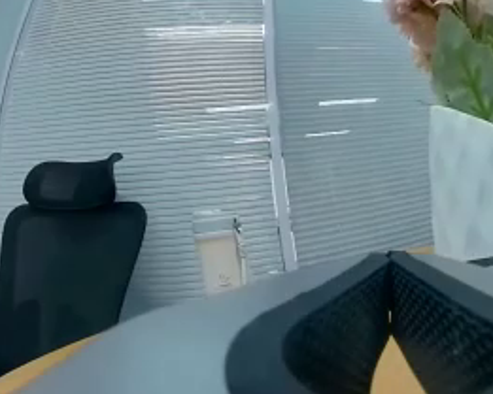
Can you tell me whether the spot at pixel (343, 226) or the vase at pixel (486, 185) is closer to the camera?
The vase at pixel (486, 185)
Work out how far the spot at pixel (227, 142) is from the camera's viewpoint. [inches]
37.4 inches
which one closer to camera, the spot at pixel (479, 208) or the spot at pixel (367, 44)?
The spot at pixel (479, 208)
